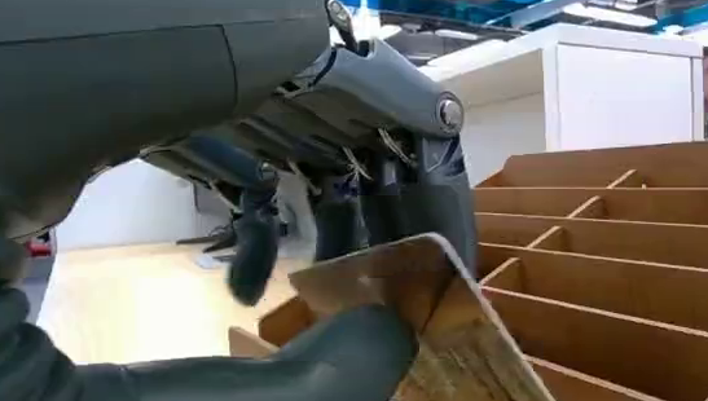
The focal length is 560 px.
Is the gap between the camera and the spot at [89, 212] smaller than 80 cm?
no

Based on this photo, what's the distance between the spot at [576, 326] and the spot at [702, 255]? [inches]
Straight line: 2.2 in.

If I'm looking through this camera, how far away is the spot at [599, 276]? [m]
About 0.182 m from the camera.

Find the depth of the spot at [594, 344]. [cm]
The spot at [594, 344] sits about 15.3 cm away.

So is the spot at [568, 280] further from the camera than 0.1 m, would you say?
yes

